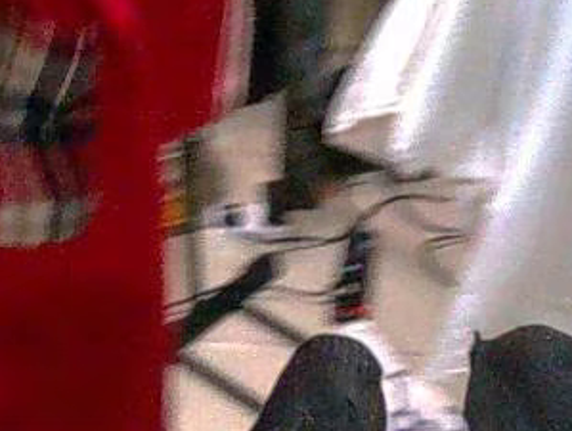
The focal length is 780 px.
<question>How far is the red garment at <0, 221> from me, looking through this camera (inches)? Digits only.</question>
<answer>12.2</answer>
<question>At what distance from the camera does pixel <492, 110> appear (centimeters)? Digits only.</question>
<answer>55.7</answer>
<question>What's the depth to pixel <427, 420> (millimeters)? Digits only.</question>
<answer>1004</answer>
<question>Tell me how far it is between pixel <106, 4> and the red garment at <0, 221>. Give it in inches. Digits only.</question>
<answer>3.8</answer>
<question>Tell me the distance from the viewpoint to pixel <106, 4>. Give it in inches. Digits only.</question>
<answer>13.0</answer>
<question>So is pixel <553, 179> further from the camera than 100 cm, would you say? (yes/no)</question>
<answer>No.</answer>
